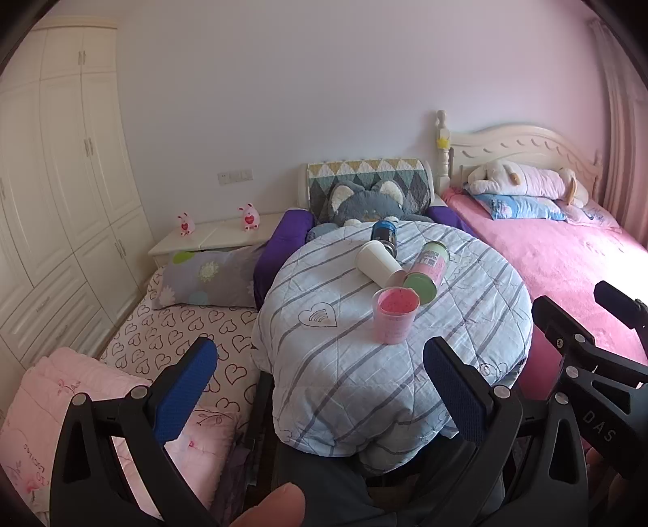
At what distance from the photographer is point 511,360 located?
0.935ft

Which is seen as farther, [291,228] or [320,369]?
[291,228]

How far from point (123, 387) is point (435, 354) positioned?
88.1 cm

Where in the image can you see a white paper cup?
(379, 264)

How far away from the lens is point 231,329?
1.027 meters

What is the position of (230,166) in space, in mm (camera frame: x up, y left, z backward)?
(664, 581, -1495)

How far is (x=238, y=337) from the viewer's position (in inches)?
38.55

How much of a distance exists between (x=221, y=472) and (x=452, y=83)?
6.598 ft

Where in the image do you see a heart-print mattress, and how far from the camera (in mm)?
(170, 324), 1082 mm

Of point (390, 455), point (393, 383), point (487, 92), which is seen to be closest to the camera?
point (393, 383)

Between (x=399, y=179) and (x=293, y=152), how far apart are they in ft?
2.143

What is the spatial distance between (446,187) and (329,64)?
1.023m

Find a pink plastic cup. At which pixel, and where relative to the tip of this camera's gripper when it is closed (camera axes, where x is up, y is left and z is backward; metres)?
(393, 315), offset (-0.031, -0.103, -0.194)

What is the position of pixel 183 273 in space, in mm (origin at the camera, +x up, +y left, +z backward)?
(-33, 730, -1220)

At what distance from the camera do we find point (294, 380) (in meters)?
0.371

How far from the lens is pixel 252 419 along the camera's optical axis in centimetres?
72.0

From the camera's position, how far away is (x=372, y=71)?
1.083 m

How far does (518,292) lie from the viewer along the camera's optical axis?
0.393 meters

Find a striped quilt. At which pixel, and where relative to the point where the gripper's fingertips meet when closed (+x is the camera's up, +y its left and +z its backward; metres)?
[352, 365], offset (-0.107, -0.049, -0.208)

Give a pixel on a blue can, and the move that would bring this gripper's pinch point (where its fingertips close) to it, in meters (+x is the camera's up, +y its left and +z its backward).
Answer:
(383,234), offset (0.109, -0.148, -0.417)

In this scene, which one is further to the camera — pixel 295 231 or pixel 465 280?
pixel 295 231

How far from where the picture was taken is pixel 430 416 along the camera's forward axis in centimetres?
28.0
